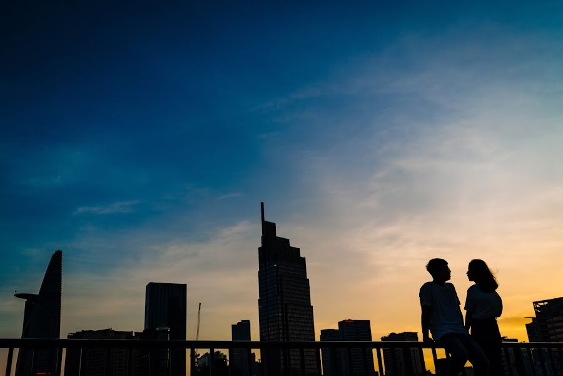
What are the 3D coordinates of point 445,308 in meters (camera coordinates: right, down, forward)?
(2.41, 1.76, 6.80)

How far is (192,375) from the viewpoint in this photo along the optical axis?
266 inches

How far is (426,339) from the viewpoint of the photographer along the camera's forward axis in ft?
22.9

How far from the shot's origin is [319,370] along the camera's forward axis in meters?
7.47

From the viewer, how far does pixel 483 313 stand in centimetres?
716

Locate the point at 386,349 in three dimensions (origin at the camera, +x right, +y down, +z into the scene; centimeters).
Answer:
(189, 289, 830)

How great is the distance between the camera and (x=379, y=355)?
8.14 m

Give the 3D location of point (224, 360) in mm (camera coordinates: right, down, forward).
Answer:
(-966, 2932, 7902)

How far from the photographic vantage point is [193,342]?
6.56 m

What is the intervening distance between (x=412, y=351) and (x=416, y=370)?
1.04 feet

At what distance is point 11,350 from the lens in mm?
5652

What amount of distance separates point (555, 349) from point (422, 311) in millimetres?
5439

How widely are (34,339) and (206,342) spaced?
2253 mm

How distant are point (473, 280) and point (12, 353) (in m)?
6.56

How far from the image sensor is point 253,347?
22.7 feet

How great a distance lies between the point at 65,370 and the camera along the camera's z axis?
5809 millimetres
